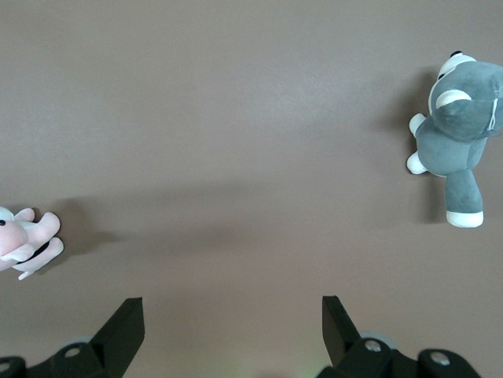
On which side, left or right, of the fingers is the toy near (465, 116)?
right
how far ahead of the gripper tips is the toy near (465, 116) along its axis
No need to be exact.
28 cm
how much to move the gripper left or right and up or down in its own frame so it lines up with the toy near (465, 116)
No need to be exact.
31 cm to the right, 13 cm up
